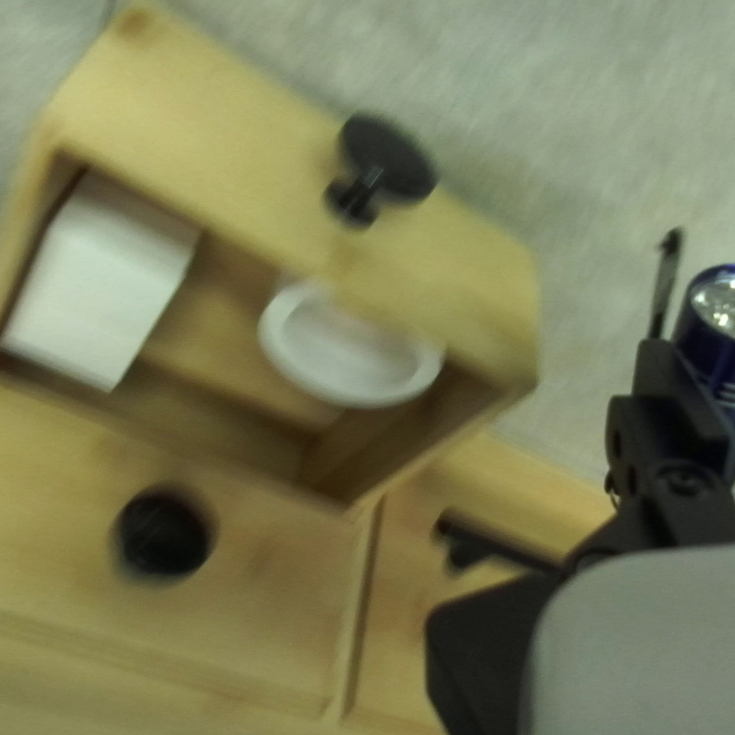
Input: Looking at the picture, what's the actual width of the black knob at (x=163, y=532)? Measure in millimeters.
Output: approx. 28 millimeters
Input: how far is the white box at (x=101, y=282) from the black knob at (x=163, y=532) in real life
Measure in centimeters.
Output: approx. 8.3 centimeters
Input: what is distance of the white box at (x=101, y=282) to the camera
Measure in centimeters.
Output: approx. 23.9 centimeters
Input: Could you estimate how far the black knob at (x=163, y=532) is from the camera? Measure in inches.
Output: approx. 9.1 inches
